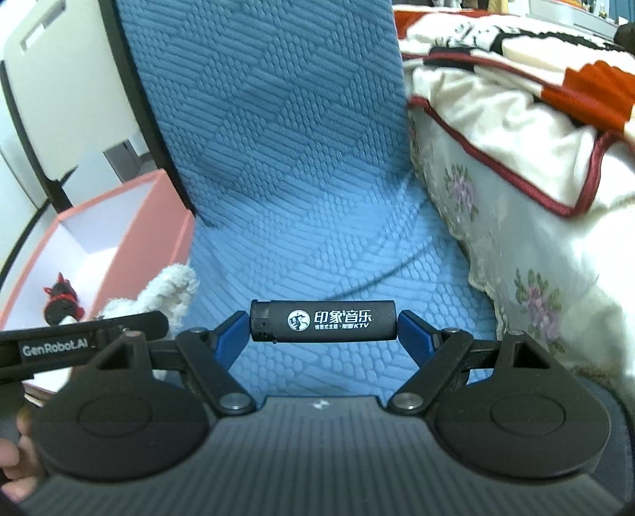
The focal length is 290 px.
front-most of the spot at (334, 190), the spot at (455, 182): the spot at (455, 182)
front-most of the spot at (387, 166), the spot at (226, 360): the spot at (226, 360)
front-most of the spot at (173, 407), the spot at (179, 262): the spot at (173, 407)
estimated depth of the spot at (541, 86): 0.19 m
